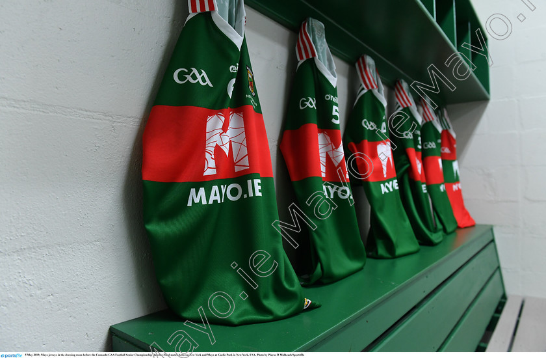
Find the distance between the green shelf divider at pixel (464, 39) and the hanging jersey at pixel (321, 161). Measure in m. Number only.
Answer: 1.339
distance camera the hanging jersey at pixel (321, 161)
Measure in m. Number only.
Answer: 1.286
Distance of the green shelf divider at pixel (464, 39) from the lens? Measure in m. Number only.
Answer: 2.131
Pixel (330, 27) or pixel (199, 289): which one is farther away from the camera?
Answer: pixel (330, 27)
Depth to pixel (214, 179), please. Measure in m. Number only.
Answer: 0.929
What's the spatial distance between pixel (199, 289) and pixel (214, 179)? Measure in m. Number only.
Answer: 0.233
